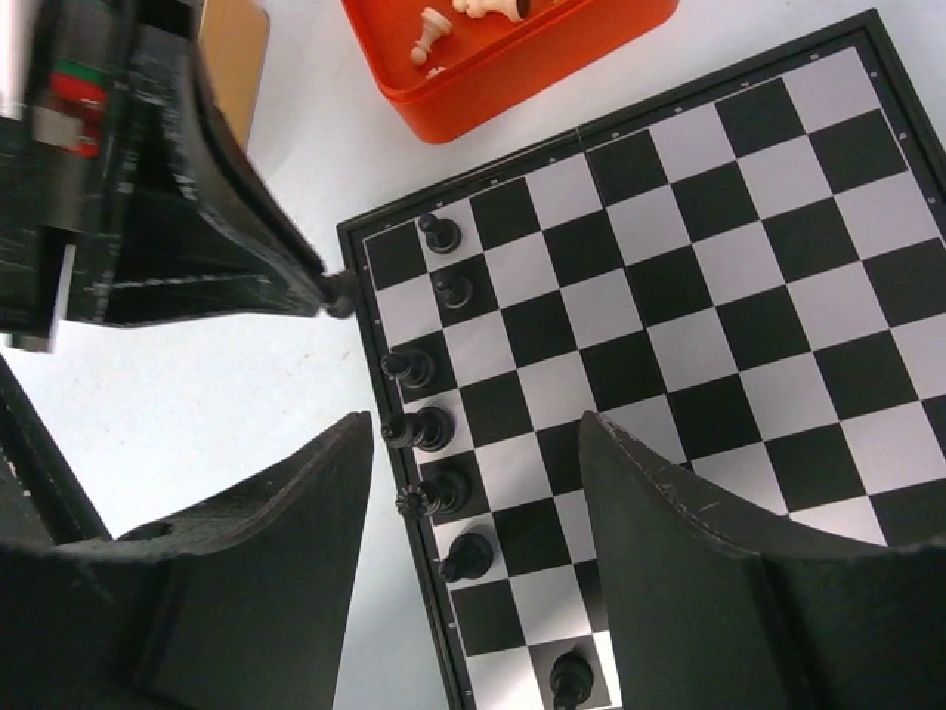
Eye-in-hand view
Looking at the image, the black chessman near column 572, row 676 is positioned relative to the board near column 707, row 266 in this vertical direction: down.
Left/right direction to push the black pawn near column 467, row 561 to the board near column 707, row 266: right.
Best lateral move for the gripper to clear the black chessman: left.
